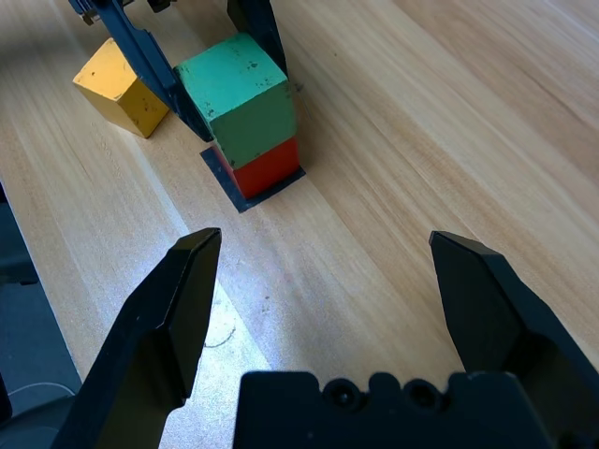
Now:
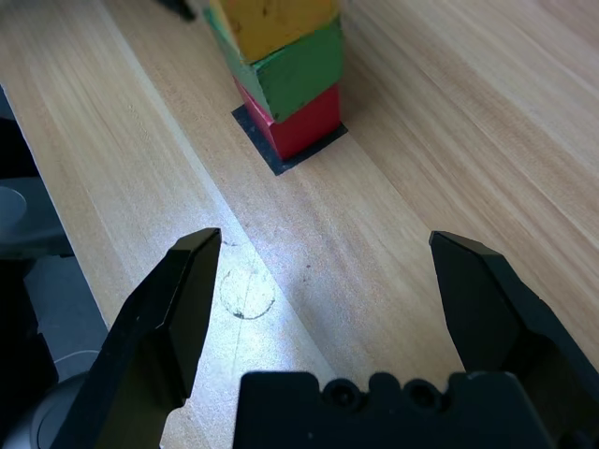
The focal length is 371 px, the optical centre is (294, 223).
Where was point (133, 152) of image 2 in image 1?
[104, 187]
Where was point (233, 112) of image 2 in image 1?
[201, 153]
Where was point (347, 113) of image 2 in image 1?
[305, 158]
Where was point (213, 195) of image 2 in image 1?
[180, 229]
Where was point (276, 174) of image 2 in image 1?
[240, 211]
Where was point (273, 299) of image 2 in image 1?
[234, 328]
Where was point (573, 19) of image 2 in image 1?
[496, 85]
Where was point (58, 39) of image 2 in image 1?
[35, 77]
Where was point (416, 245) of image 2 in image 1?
[364, 278]
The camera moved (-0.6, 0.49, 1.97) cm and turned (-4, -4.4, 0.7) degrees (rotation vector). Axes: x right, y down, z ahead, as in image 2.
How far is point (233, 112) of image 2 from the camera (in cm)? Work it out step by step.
Same point in image 1: (201, 153)
Lens distortion: small
Without the rotation = (201, 153) rotated by (4, 4.4, -0.7) degrees = (229, 128)
Disparity in y = 128 − 112 = 16 px
Pixels from centre = 128 − 223 = -95 px
Depth = (focal length × move down − pixels from centre × move ahead) / disparity = (371 × 0.49 − (-95) × 1.97) / 16 = (181.79 − (-187.15)) / 16 = 368.94 / 16 = 23.1 cm
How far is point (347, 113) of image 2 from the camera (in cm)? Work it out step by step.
Same point in image 1: (305, 158)
Lens distortion: small
Without the rotation = (305, 158) rotated by (4, 4.4, -0.7) degrees = (333, 130)
Disparity in y = 130 − 113 = 17 px
Pixels from centre = 130 − 223 = -93 px
Depth = (focal length × move down − pixels from centre × move ahead) / disparity = (371 × 0.49 − (-93) × 1.97) / 17 = (181.79 − (-183.21)) / 17 = 365 / 17 = 21.5 cm
